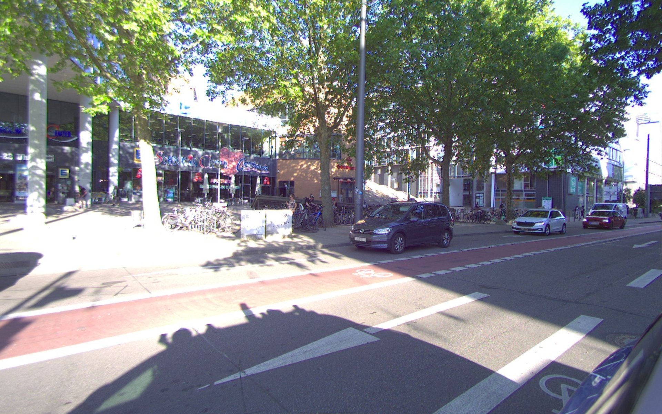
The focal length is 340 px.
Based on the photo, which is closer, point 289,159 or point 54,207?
point 54,207

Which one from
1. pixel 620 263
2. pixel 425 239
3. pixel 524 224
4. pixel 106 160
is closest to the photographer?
pixel 620 263

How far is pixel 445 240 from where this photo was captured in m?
12.4

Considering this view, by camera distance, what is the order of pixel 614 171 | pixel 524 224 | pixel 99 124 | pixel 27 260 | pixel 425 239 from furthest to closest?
pixel 614 171, pixel 99 124, pixel 524 224, pixel 425 239, pixel 27 260

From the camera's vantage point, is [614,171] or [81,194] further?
[614,171]

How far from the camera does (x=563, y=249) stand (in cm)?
1186

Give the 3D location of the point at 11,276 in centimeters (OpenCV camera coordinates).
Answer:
(-613, 137, 665)

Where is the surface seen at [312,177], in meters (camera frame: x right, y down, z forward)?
(-1.88, -3.19, 45.04)

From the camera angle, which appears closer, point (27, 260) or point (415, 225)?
point (27, 260)

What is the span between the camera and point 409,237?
434 inches

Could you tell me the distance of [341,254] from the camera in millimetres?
10236

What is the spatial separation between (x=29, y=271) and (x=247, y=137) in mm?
35980

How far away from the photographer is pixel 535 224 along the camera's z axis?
18594 millimetres

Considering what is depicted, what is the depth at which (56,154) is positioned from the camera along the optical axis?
28.4 m

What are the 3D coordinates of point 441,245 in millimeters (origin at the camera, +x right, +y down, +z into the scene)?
(4176, 1496, 12434)

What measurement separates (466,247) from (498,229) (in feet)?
31.4

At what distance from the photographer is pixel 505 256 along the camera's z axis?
10.1 metres

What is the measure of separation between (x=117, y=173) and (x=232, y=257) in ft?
107

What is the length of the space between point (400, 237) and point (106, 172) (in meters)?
34.7

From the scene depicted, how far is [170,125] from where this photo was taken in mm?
45324

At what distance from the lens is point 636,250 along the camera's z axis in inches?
466

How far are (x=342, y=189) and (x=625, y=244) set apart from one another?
125ft

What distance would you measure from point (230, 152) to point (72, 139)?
16.5m
